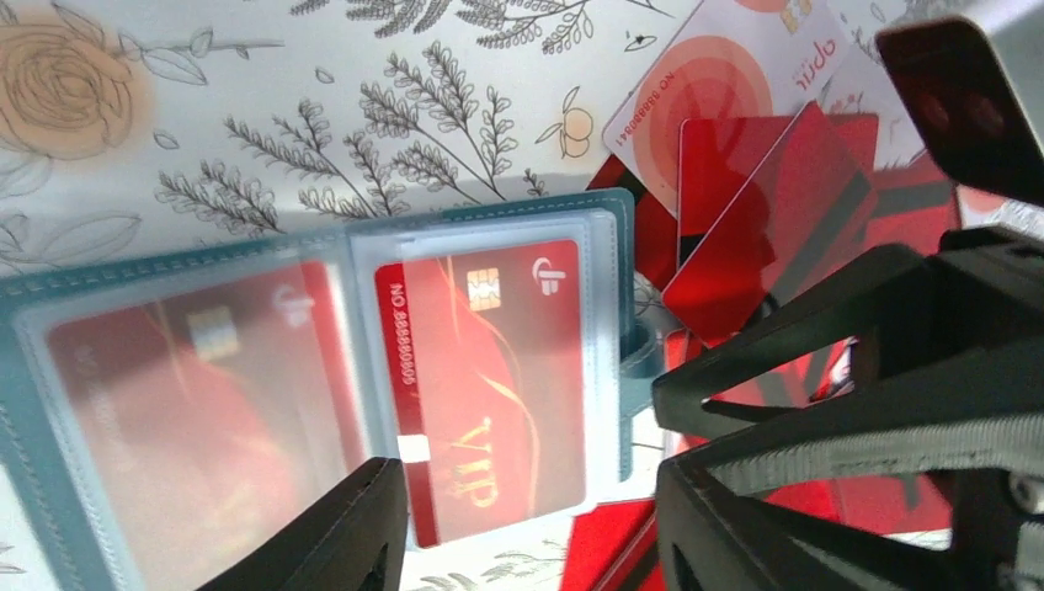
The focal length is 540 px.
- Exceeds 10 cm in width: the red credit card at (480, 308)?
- no
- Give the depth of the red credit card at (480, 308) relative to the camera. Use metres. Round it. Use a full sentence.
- The distance from the camera to the red credit card at (480, 308) is 0.14 m.
